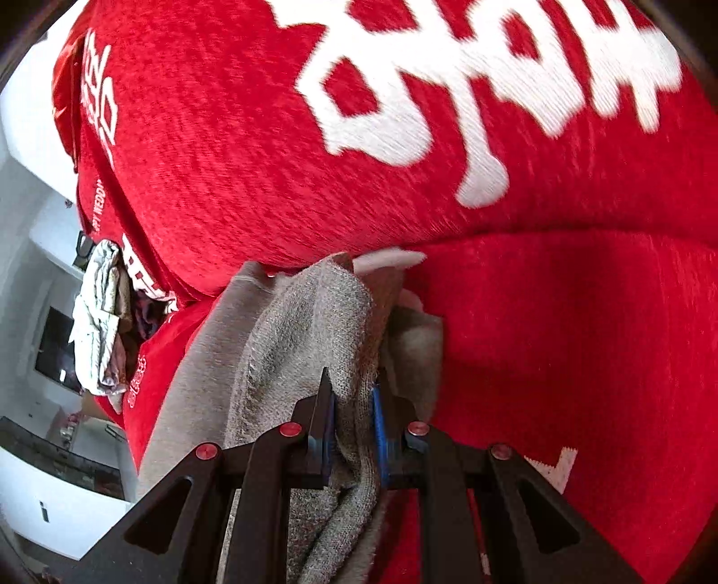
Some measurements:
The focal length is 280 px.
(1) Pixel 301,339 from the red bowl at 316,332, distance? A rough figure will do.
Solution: no red bowl visible
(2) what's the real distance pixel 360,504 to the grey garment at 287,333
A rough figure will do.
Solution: 89 mm
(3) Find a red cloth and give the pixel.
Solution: 561,342
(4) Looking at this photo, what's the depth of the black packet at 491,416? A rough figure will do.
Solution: black packet not found
